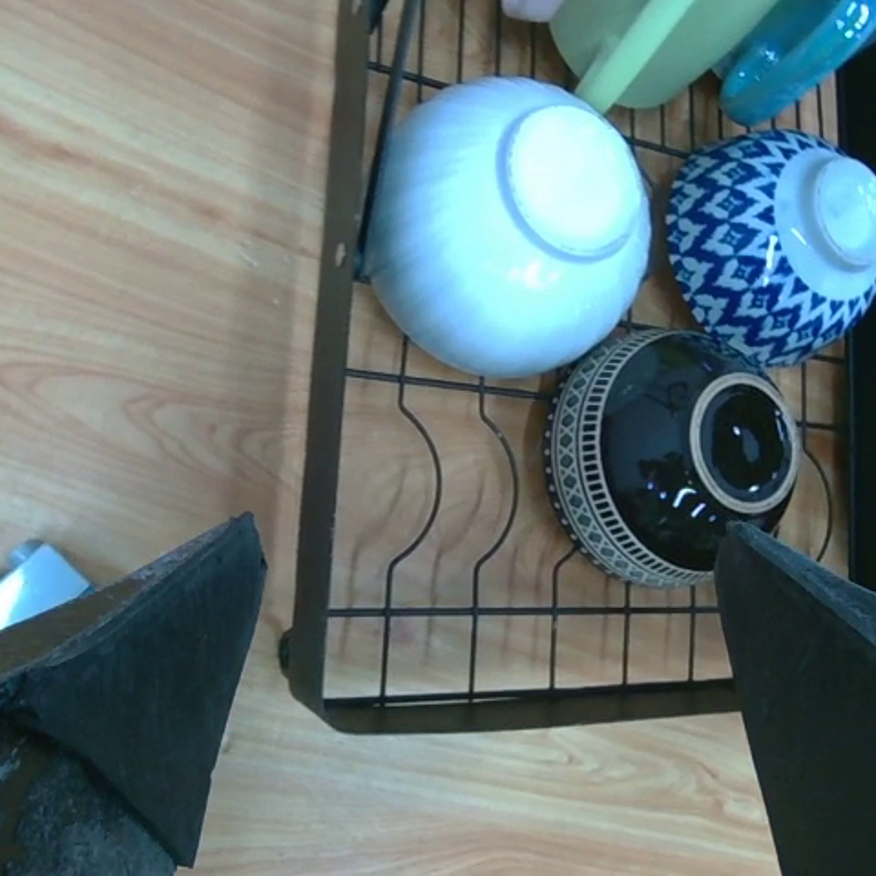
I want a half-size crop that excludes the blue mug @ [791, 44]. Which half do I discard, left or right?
right
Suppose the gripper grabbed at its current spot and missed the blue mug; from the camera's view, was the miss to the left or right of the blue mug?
left
